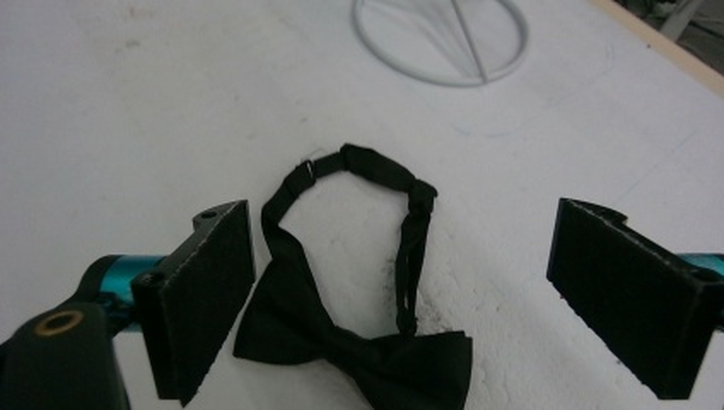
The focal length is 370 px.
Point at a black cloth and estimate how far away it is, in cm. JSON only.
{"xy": [408, 369], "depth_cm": 14.6}
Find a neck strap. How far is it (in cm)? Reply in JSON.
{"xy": [357, 159], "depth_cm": 20.3}
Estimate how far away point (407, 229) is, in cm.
18.9
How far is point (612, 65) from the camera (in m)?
0.28
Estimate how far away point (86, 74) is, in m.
0.22
